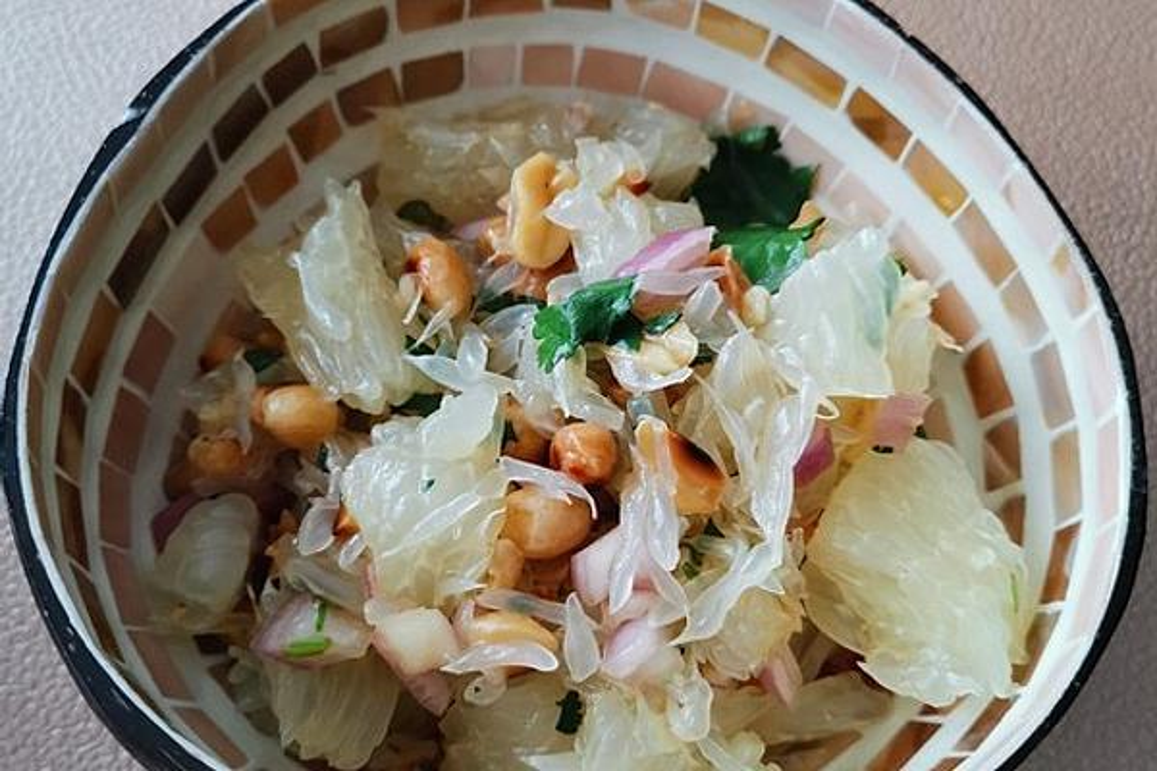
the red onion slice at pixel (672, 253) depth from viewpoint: 31.3 centimeters
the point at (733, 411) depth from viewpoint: 30.6 centimeters
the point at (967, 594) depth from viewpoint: 30.6 centimeters
